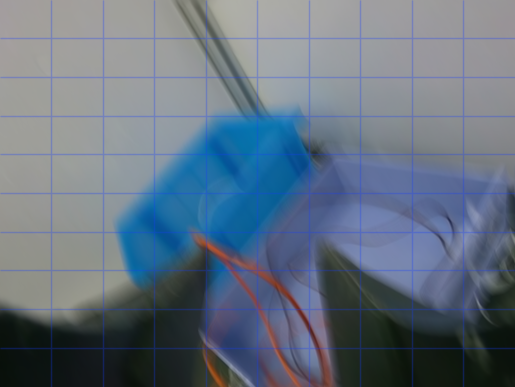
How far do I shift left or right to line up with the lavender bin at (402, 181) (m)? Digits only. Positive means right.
0.13
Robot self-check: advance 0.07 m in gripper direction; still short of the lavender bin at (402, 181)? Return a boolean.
true
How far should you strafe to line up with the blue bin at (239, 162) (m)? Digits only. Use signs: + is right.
-0.04
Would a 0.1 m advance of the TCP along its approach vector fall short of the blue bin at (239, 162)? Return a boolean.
true
